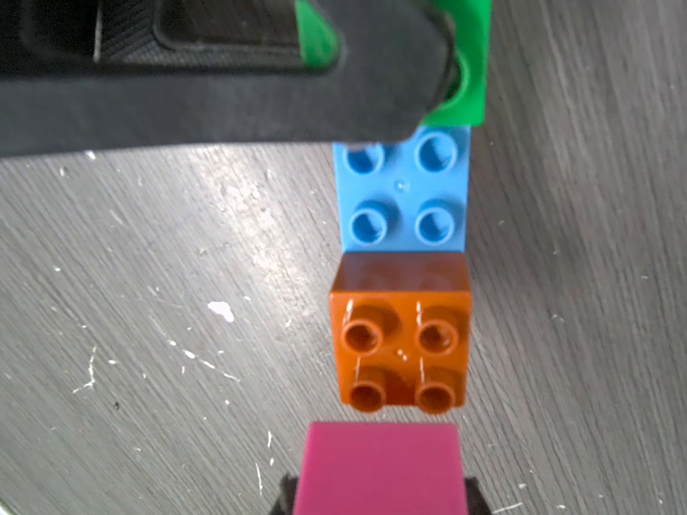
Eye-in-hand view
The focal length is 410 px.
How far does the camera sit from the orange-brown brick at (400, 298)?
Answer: Approximately 8.6 cm.
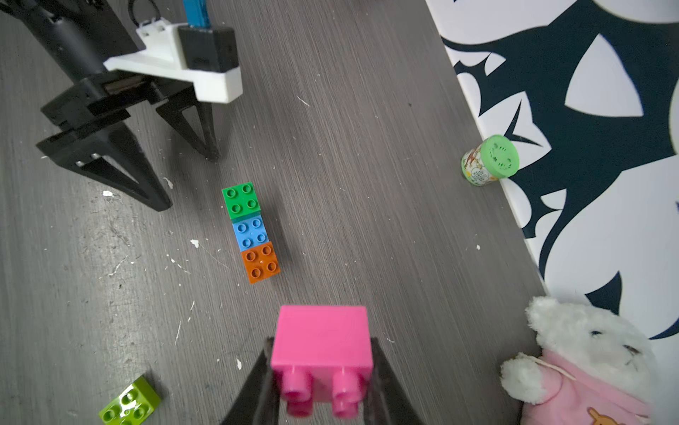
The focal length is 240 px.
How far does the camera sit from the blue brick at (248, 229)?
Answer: Approximately 25.9 cm.
